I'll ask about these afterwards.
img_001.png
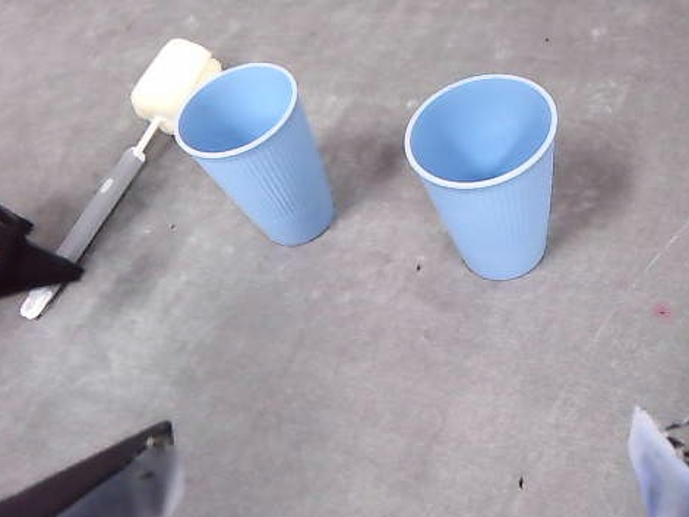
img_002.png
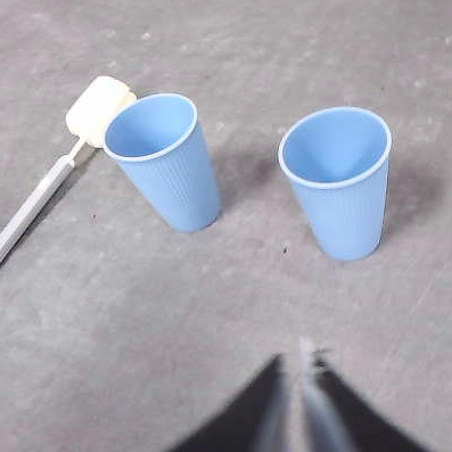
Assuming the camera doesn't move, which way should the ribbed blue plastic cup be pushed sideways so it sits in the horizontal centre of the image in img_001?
left
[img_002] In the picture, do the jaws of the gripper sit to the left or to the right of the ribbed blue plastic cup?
right
